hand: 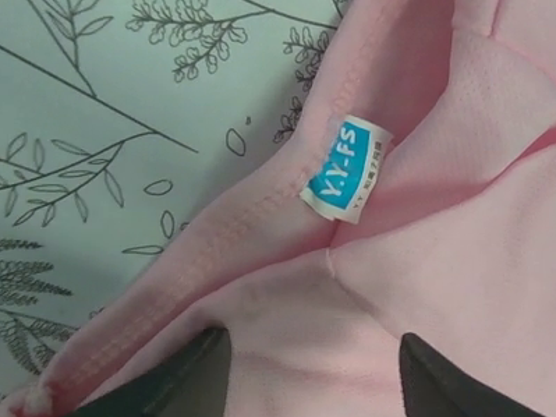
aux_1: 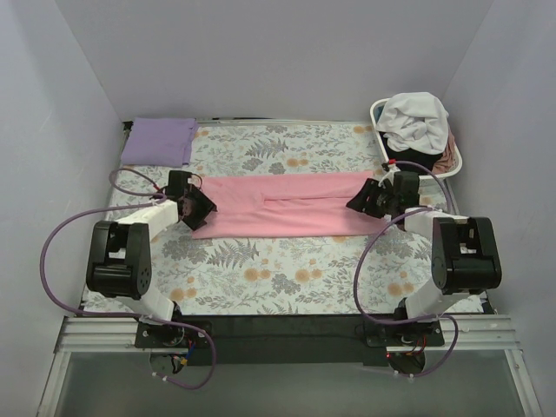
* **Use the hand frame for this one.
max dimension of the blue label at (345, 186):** 1.0 in.
